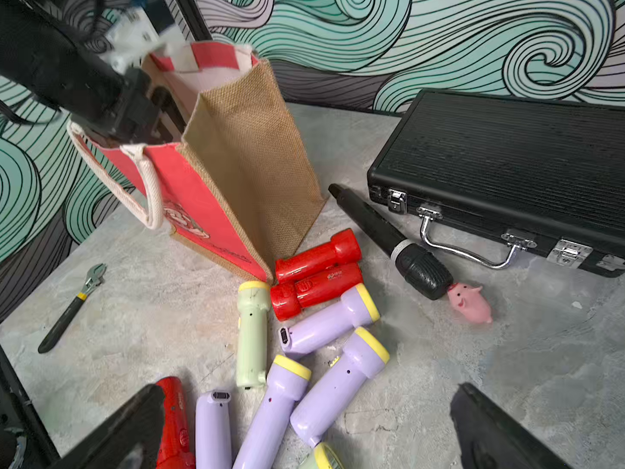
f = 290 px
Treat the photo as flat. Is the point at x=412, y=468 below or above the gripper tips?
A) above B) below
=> B)
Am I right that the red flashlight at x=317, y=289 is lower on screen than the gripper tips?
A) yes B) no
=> B)
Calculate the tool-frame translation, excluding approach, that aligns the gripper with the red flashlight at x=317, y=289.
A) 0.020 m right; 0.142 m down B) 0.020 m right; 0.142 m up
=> A)
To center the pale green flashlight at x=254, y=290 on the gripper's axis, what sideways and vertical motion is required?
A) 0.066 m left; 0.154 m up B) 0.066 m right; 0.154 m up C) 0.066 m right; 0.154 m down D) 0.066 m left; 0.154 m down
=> D)
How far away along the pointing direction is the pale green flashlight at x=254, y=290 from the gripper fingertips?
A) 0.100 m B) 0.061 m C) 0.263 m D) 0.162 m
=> C)
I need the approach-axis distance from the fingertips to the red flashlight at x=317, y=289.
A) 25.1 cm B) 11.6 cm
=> A)
